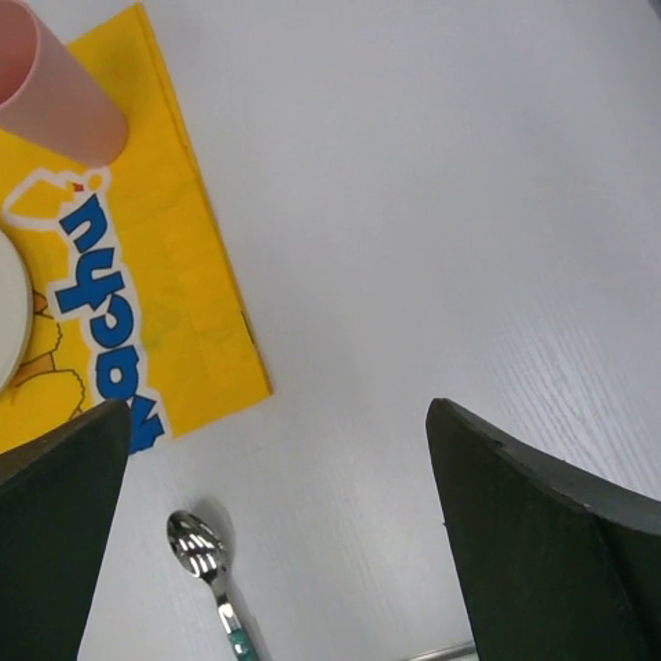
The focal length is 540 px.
Seen from the wrist camera, if the cup were carried over to a box held by the gripper, which way would the cup move, right or left?
A) left
B) right
B
Suppose the picture were reflected as in a mirror. Where would the gripper sit relative to the cup, left or right?
A) left
B) right
A
